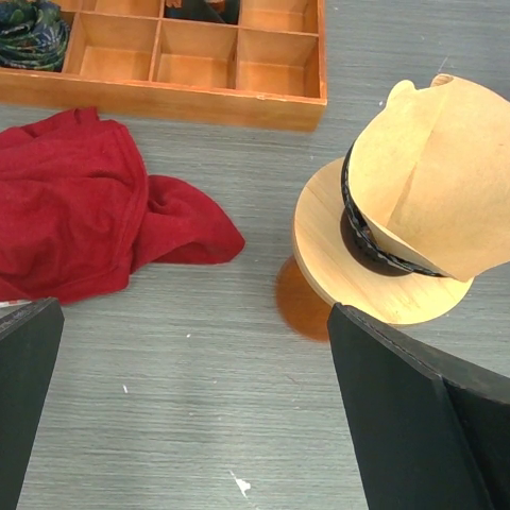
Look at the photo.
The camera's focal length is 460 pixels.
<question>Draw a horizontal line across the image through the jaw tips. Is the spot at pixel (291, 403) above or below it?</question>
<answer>below</answer>
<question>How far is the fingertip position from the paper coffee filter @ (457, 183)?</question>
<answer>roughly 7.8 inches</answer>
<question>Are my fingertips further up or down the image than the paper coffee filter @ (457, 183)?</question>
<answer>down</answer>
